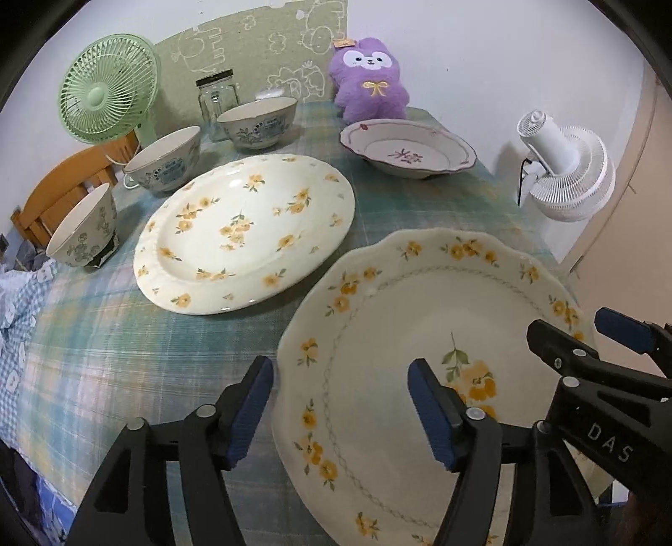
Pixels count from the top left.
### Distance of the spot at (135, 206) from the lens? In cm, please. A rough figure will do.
Roughly 30 cm from the viewpoint.

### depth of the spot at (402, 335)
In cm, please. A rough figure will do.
Around 15 cm.

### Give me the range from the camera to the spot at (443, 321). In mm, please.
Depth: 161 mm.

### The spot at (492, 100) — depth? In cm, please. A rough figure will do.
43 cm.

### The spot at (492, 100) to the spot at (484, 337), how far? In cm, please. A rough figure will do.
Looks like 66 cm.

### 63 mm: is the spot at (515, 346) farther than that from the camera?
yep

